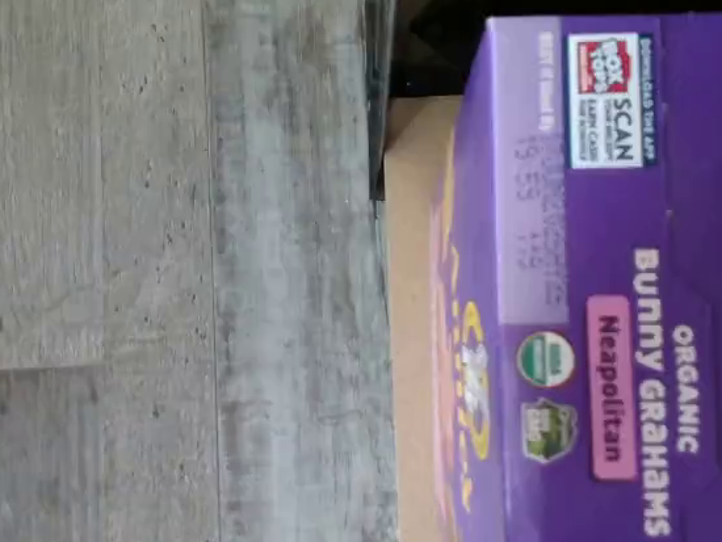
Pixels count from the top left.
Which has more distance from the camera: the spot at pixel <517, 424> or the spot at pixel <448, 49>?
spot at pixel <448, 49>
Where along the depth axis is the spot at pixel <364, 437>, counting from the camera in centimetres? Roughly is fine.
41
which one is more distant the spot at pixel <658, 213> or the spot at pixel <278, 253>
spot at pixel <278, 253>
